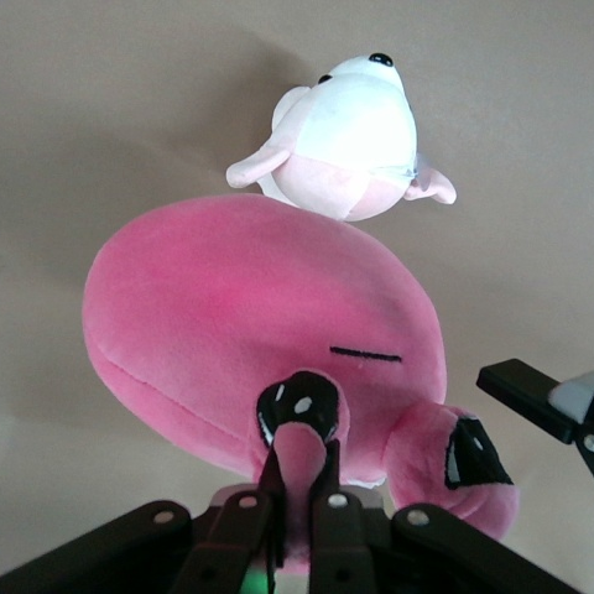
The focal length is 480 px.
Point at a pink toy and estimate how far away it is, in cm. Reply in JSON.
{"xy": [251, 324], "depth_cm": 18.8}
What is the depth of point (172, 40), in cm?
38.3
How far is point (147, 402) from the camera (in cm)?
18.5
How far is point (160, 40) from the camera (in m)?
0.381
